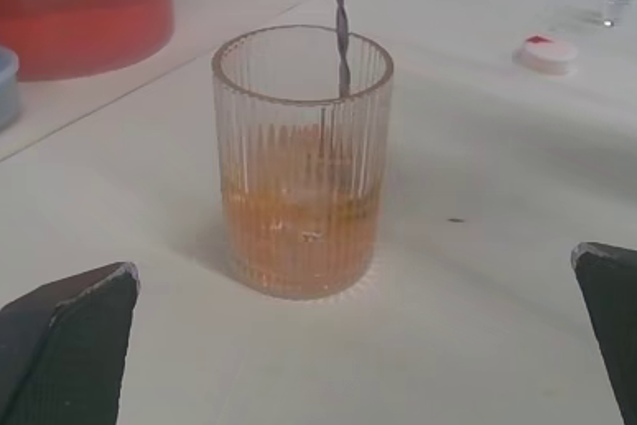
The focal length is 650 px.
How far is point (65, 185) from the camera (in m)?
0.338
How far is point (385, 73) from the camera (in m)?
0.235
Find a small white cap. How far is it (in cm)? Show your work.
Location: (545, 55)
Edges: (522, 49), (573, 62)
Size in the image = sqrt((573 - 522)^2 + (62 - 49)^2) = 53 px
Real size: about 3.5 cm
Distance from the camera = focal length * real size / size in the image = 650 * 3.5 / 53 = 42.9 cm
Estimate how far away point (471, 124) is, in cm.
38.2
